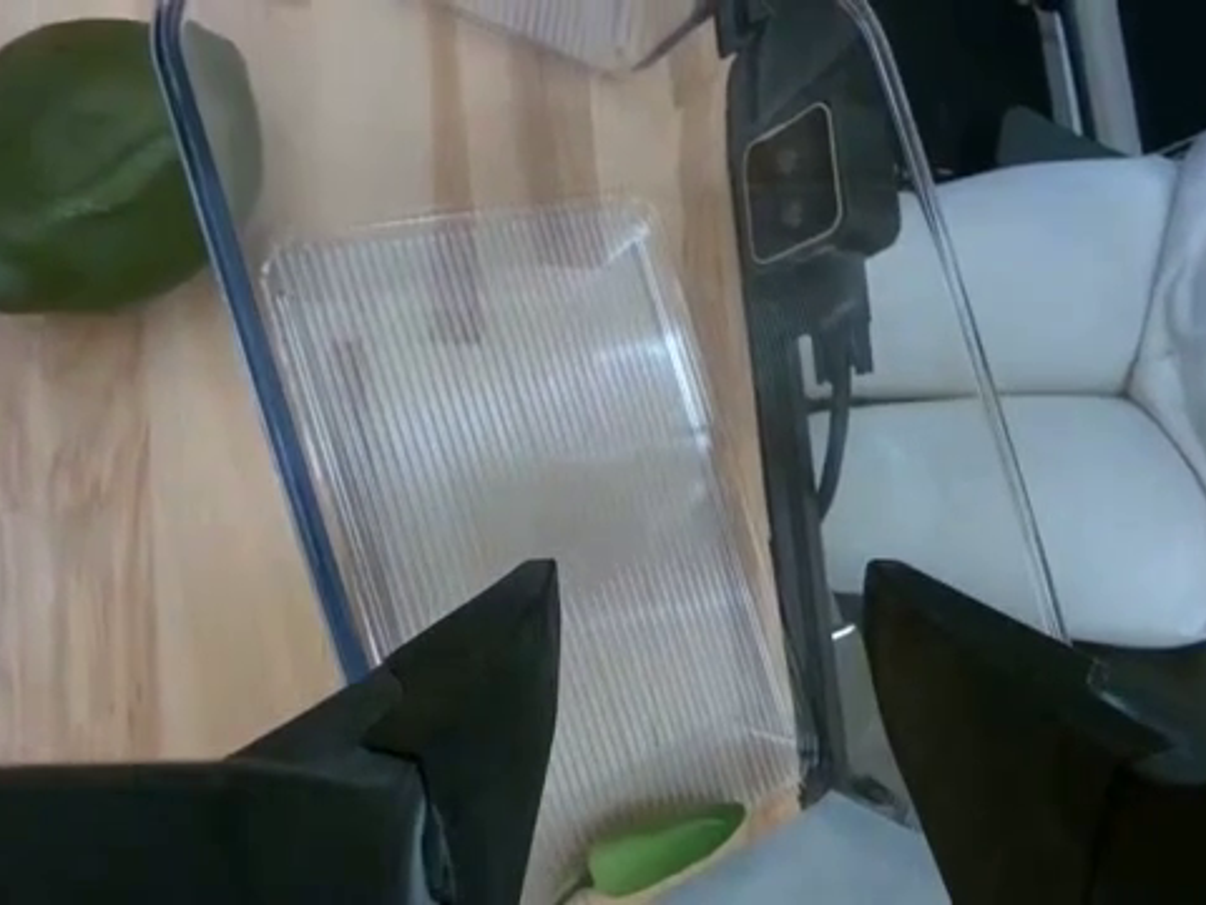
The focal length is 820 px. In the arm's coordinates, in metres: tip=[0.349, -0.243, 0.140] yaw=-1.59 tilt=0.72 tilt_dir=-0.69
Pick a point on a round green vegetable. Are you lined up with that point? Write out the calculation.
Round green vegetable: at (54, 172)
Where the gripper would land if it went straight down: (442, 614)
Error right in the image ~ -0.097 m
Error up in the image ~ 0.087 m
Image right, in the arm's axes = (cos(yaw), sin(yaw)) = (cos(-1.59), sin(-1.59)) = (-0.019, -1.000)
Image up, in the arm's axes = (-sin(yaw), cos(yaw)) = (1.000, -0.019)
Move = error right * image right + error up * image up = -0.097 * (-0.019, -1.000) + 0.087 * (1.000, -0.019) = (0.089, 0.095) m
New position = tip + move = (0.349, -0.243) + (0.089, 0.095) = (0.438, -0.148) m
Distance to move = sqrt(0.089**2 + 0.095**2) = 0.130 m
Lined up (within 0.02 m)? 0.130 >= 0.02, so no
